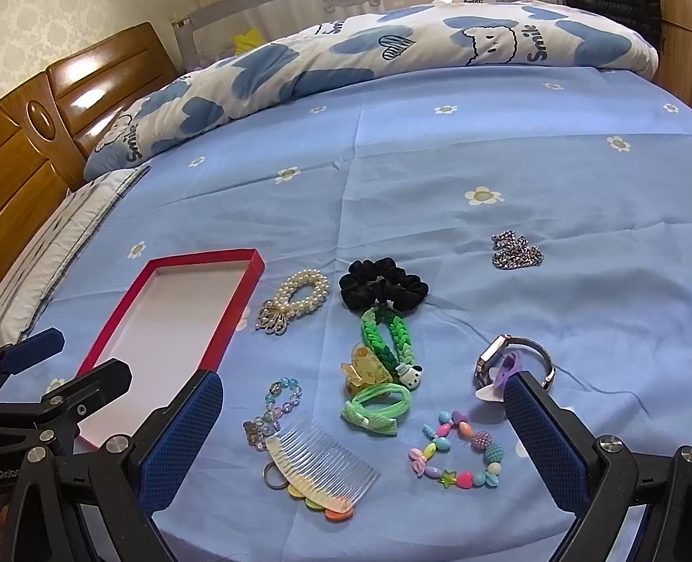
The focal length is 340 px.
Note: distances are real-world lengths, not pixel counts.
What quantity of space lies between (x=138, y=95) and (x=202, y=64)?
0.443 metres

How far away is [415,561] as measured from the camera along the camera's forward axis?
0.525 ft

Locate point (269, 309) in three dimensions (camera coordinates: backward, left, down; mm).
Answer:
(-359, 83, 31)

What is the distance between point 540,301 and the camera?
0.902ft

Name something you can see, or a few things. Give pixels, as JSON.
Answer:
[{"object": "green braided band", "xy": [384, 332]}, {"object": "metal ring", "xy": [274, 477]}, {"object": "purple hair tie", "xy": [508, 367]}]

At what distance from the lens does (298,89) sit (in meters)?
0.837

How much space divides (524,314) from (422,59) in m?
0.769

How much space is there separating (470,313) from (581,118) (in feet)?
1.699

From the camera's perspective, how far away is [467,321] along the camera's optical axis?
11.29 inches

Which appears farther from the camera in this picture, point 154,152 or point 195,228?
point 154,152

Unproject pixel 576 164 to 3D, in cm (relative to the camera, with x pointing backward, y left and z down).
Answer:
(-39.5, -34.0, -17.2)

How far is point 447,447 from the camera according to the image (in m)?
0.213

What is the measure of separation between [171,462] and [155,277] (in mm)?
474

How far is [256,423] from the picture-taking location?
0.267m

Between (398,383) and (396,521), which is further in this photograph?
(398,383)

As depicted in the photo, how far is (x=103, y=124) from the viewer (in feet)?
3.462

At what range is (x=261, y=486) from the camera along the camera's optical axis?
8.86 inches

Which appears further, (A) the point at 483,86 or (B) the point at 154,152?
(B) the point at 154,152
